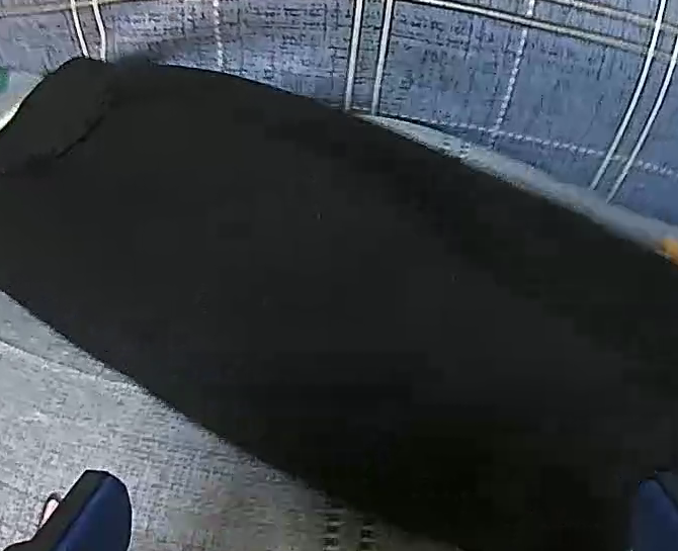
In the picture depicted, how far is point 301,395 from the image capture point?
193 mm

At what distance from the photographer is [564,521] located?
179 millimetres

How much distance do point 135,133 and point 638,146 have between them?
271mm

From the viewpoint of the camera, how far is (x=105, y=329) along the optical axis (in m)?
0.20

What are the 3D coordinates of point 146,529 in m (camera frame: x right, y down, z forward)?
(-0.057, 0.074, 0.166)

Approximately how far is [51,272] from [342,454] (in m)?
0.12

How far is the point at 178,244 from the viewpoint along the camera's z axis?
0.707 feet

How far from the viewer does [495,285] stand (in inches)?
8.72

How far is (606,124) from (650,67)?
0.04m

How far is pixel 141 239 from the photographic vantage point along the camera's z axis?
21.5 cm

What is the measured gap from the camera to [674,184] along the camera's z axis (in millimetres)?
341

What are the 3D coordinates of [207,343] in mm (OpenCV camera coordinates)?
(-43, 22, 199)

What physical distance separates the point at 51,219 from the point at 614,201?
310 mm

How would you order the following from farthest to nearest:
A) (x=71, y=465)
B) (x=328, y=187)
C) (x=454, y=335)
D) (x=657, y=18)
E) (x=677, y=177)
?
(x=677, y=177)
(x=657, y=18)
(x=328, y=187)
(x=454, y=335)
(x=71, y=465)

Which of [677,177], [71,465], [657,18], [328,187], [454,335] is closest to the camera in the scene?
[71,465]

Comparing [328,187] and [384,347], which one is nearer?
[384,347]

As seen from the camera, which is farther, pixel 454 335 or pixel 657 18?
pixel 657 18

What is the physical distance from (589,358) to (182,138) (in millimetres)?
180

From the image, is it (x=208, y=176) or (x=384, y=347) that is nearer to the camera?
(x=384, y=347)

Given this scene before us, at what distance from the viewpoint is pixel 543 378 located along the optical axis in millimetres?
200

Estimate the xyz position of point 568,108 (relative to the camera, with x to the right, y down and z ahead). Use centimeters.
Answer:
(12.5, -9.3, 31.8)

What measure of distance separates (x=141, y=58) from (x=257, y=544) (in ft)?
0.86

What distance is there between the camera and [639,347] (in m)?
0.22
